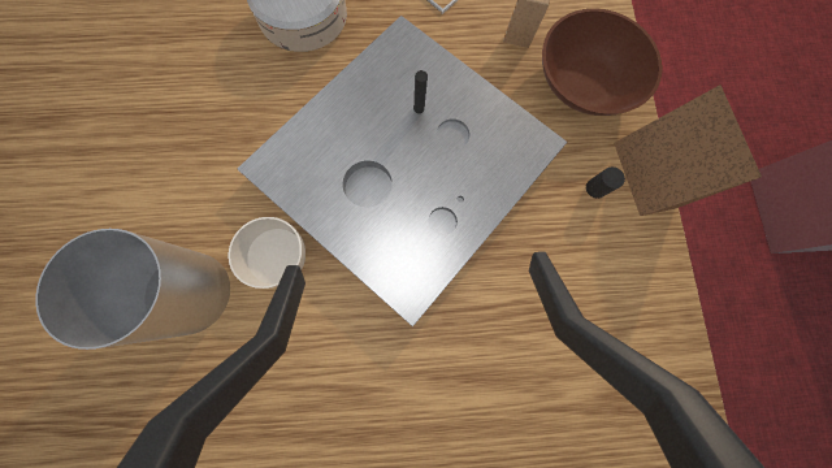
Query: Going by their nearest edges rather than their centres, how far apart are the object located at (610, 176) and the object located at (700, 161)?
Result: 2.1 centimetres
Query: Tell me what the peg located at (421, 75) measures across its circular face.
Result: 1.0 centimetres
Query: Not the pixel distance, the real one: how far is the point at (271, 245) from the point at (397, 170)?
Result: 12.2 centimetres
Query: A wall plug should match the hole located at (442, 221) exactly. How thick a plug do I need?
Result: 2.4 centimetres
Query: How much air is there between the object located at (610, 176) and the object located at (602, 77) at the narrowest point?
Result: 4.6 centimetres
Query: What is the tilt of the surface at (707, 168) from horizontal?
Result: 66°
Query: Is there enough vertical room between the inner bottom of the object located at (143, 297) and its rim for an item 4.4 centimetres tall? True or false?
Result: true
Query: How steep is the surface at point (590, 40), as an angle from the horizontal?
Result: 44°
